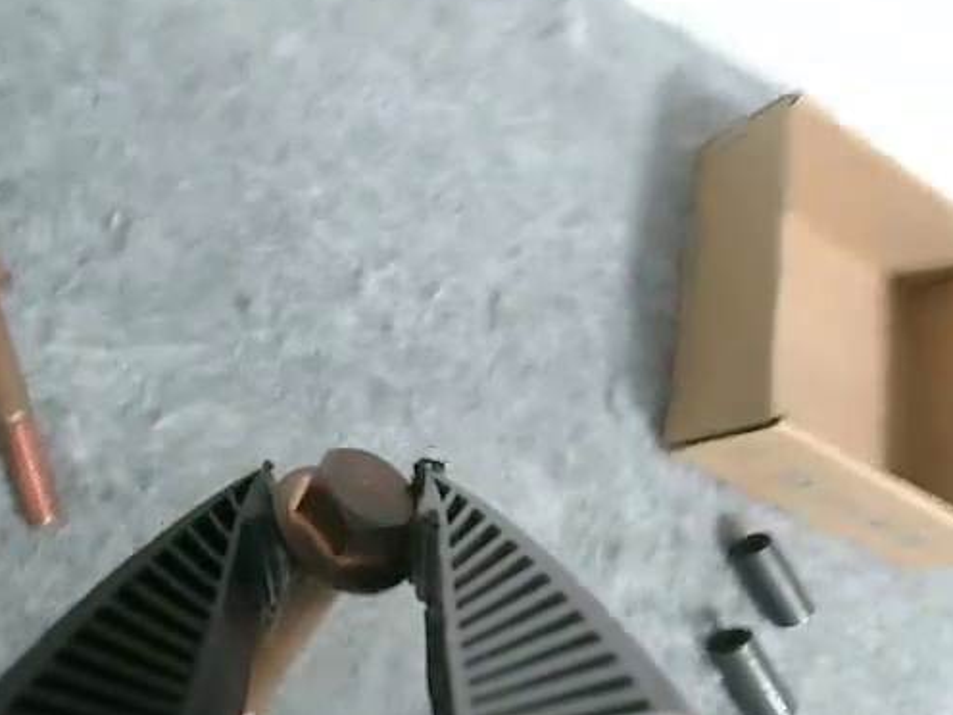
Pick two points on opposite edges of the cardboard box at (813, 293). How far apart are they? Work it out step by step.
Physical size ≈ 17.4 cm
Edges: (813, 106), (813, 523)
Size in the image = 523 - 106 = 417 px
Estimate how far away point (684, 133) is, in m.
0.403
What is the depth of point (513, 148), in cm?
35.1
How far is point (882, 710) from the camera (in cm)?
36.4
